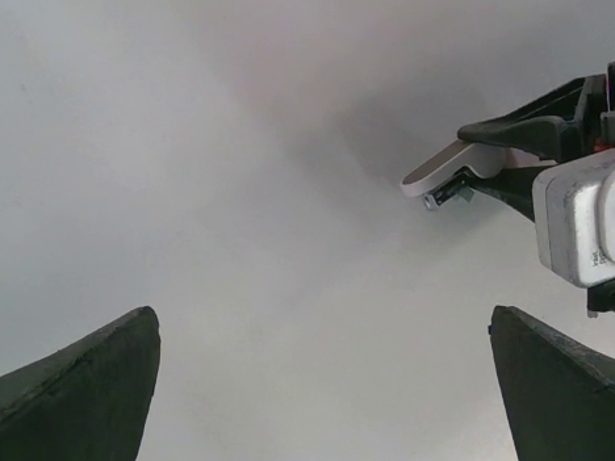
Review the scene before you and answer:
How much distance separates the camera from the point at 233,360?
0.323 metres

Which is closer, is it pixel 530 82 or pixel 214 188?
pixel 214 188

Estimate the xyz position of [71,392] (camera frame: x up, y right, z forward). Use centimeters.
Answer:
(-2.8, -4.1, 10.0)

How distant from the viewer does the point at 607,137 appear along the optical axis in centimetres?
23.6

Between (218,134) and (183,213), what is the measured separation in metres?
0.057

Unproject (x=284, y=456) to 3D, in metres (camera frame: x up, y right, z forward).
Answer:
(-0.126, -0.013, 0.311)

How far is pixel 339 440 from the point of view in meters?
0.317

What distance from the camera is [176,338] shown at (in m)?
0.323

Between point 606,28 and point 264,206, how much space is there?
30.4 centimetres

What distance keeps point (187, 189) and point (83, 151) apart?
0.066 metres

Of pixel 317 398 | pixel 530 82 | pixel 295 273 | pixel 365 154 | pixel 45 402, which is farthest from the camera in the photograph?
pixel 530 82

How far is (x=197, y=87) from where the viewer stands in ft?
1.220

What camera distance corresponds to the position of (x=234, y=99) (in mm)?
373

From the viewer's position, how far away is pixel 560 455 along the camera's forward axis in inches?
4.06

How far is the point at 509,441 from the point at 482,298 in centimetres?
8.7

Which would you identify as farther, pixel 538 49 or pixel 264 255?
pixel 538 49

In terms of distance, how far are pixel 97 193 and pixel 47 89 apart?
75mm

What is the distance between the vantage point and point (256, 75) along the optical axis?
14.97 inches

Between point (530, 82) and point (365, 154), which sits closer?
point (365, 154)

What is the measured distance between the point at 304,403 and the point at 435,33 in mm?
273

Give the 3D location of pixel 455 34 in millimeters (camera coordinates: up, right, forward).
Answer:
(141, 107, 410)

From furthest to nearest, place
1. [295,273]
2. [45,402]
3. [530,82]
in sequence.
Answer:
[530,82] > [295,273] > [45,402]

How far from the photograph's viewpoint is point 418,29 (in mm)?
408
